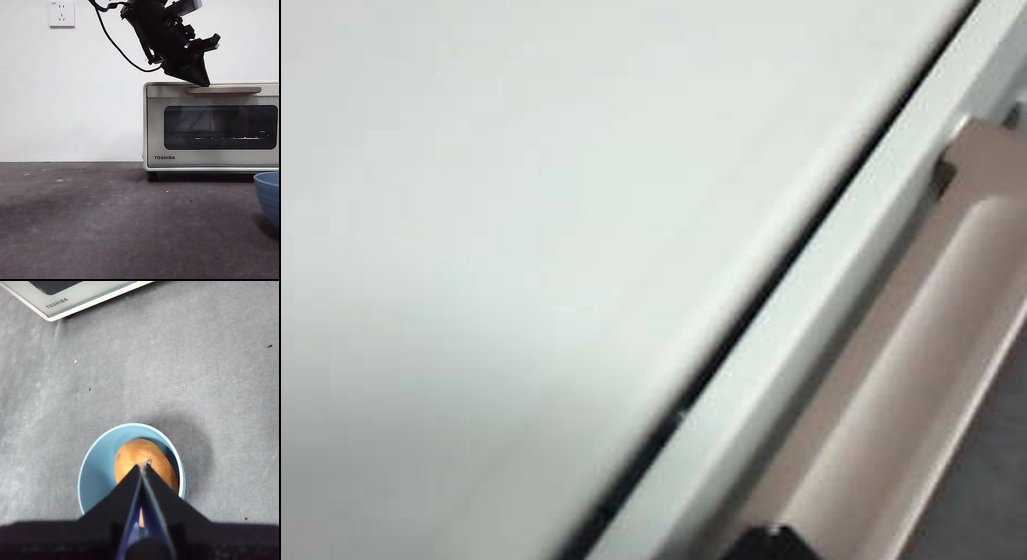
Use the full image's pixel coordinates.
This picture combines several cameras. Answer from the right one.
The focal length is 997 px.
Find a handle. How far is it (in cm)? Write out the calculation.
Position in the image: (929, 384)
Edge pixels: (867, 314), (990, 385)
Apparent size = √((990 - 867)² + (385 - 314)²) = 142 px
Real size ≈ 2.1 cm
Distance from the camera = focal length · real size / apparent size = 997 · 2.1 / 142 = 14.7 cm
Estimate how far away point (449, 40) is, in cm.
17.8
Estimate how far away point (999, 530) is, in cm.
33.3
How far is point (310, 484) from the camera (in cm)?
13.8
